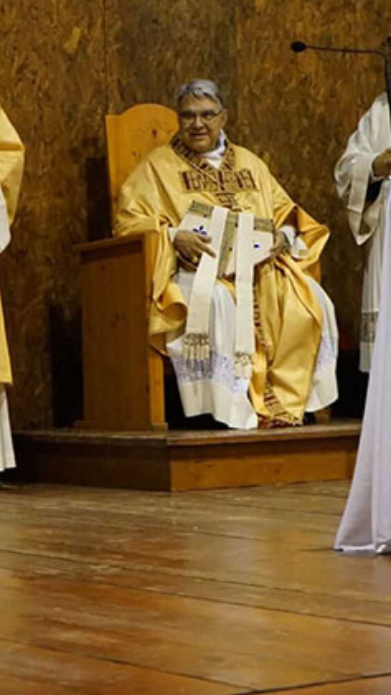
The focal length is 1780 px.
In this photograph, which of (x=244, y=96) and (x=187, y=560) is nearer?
(x=187, y=560)

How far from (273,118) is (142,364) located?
1.88 meters

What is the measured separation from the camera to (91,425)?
23.9 feet

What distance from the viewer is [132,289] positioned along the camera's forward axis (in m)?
7.00

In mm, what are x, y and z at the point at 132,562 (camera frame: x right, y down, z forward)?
(-144, 493, 4112)

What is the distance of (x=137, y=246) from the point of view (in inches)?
274

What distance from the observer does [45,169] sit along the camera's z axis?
7.76m

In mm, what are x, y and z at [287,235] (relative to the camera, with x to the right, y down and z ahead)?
(385, -467, 7394)

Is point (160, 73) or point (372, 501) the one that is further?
point (160, 73)

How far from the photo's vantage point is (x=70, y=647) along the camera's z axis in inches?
112

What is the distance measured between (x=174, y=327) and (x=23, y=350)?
112 centimetres

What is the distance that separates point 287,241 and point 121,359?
0.88 m

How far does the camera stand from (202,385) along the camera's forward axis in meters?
6.85

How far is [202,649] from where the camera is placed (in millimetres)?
2774

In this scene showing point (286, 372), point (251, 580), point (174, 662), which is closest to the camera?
point (174, 662)

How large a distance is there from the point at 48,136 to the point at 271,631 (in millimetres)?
5059

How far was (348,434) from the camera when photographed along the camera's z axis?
683cm

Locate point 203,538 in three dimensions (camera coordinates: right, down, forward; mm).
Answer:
(21, 495, 4622)

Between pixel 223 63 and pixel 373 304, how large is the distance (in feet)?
4.67

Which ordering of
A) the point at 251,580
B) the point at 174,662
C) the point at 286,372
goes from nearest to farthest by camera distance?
the point at 174,662, the point at 251,580, the point at 286,372

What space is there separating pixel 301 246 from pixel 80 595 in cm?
404

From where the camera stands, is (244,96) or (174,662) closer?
(174,662)

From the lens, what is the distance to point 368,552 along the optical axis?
408cm
